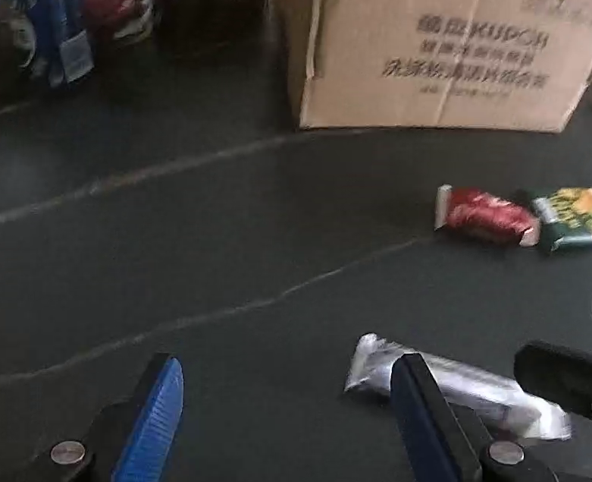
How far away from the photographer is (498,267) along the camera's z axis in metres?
0.25

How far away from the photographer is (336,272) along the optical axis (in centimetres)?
24.5

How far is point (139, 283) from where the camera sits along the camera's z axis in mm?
231

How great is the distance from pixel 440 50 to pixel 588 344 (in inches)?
8.00

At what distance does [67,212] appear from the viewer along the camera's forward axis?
25.7 centimetres

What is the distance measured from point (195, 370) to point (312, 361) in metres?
0.05

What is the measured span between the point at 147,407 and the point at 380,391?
0.411 ft

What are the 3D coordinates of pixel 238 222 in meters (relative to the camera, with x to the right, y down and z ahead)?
(-0.032, -0.010, 0.262)

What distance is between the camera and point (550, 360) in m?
0.13

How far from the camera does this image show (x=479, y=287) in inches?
9.63

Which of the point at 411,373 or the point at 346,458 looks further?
the point at 346,458

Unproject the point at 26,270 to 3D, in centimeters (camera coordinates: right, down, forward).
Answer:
(-15.0, 1.6, 22.9)

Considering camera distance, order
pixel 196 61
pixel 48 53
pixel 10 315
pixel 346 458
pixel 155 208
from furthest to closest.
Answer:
pixel 196 61, pixel 48 53, pixel 155 208, pixel 10 315, pixel 346 458

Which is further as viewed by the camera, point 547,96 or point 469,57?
point 547,96

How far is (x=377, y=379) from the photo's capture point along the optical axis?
0.19m

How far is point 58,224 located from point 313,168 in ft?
0.53

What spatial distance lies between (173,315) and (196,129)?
147 millimetres

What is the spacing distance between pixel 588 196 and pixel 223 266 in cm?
25.8

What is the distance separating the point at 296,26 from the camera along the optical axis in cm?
29.5

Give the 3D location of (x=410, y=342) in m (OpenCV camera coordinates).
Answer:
(0.056, 0.050, 0.221)

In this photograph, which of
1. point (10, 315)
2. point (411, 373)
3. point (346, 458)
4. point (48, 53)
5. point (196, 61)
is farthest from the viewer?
point (196, 61)

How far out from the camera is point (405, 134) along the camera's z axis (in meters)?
0.33

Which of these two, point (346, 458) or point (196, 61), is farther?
point (196, 61)
